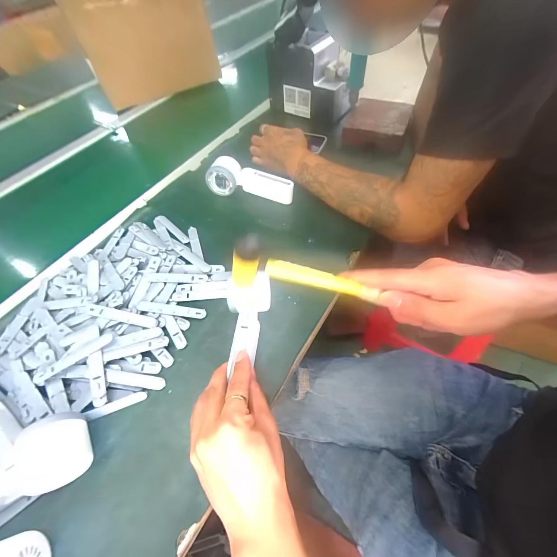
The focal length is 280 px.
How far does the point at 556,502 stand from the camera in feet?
0.852

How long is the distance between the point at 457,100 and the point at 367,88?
1.384ft

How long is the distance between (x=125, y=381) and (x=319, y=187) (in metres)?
0.416

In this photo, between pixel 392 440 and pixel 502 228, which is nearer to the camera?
pixel 392 440

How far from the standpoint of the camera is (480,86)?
1.130 ft

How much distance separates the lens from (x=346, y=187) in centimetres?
46.6

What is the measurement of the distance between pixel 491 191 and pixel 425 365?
0.324m

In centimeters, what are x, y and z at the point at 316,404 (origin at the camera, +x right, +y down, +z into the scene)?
(5.8, 19.0, 41.8)

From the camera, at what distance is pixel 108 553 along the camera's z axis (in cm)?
26.1

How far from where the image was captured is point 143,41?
0.919 meters

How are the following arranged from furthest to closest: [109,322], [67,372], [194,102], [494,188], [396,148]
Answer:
[194,102] → [396,148] → [494,188] → [109,322] → [67,372]

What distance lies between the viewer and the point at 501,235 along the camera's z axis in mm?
529

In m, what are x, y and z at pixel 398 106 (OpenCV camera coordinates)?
(0.297, -0.422, 0.693)

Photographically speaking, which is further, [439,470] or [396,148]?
[396,148]

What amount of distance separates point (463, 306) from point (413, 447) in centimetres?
26.5

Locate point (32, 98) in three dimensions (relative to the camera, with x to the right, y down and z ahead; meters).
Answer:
(-0.883, -0.647, 1.035)

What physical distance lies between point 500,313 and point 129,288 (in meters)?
0.453

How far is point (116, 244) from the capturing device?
0.491m

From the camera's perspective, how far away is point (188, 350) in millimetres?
377

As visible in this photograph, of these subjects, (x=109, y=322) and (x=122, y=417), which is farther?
(x=109, y=322)

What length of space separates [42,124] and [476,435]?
1.337 m

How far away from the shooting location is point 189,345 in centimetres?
38.1

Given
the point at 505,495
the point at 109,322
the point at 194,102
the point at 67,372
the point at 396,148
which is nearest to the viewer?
the point at 505,495
